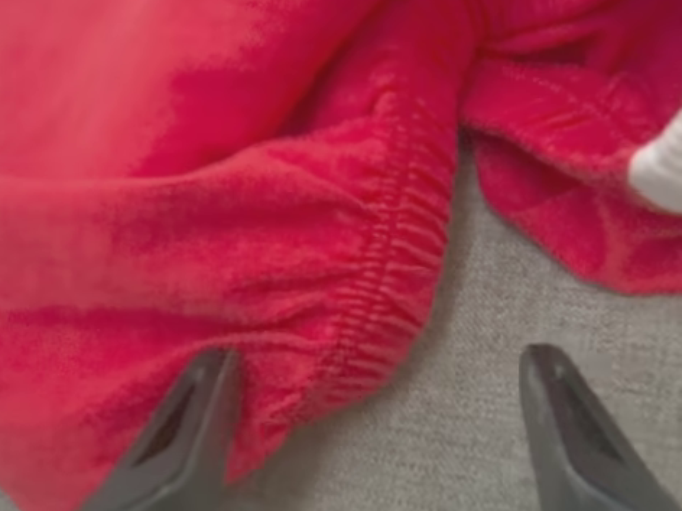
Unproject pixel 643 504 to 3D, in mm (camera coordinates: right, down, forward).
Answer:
(34, 28, 74)

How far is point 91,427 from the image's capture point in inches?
4.48

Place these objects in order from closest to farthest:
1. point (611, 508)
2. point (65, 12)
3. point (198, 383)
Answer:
point (611, 508), point (198, 383), point (65, 12)

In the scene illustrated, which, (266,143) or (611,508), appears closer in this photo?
(611,508)

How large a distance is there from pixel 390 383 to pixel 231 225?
3.8 cm

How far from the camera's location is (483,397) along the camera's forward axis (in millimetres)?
115

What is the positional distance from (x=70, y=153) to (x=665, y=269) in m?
0.10

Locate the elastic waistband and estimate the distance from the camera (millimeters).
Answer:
(373, 267), 115 millimeters

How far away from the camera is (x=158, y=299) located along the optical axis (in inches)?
4.43

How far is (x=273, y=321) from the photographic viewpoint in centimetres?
11.2

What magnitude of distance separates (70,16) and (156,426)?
102 mm

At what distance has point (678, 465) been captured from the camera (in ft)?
0.32

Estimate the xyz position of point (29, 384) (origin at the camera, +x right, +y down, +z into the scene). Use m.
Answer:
(-0.050, 0.021, 0.118)

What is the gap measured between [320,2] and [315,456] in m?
0.07

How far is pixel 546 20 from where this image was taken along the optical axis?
0.14 m

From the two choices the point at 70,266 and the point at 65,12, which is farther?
the point at 65,12

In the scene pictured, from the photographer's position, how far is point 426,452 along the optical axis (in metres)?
0.11

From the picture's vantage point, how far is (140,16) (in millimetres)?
126
